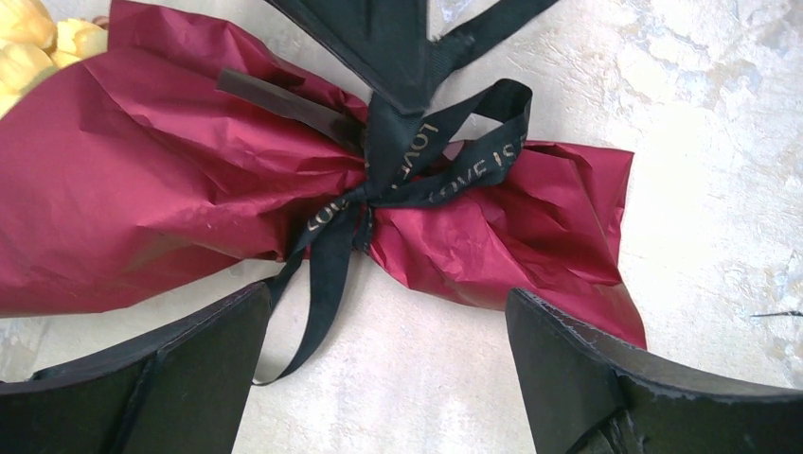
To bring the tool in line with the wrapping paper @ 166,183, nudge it left.
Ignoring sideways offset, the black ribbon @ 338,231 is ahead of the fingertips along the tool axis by 79 mm.
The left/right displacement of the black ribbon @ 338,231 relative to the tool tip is 33 mm left.
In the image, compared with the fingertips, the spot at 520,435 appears lower.
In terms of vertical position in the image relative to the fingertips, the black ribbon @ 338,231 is further up.
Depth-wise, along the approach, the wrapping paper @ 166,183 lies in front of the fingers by 63 mm.
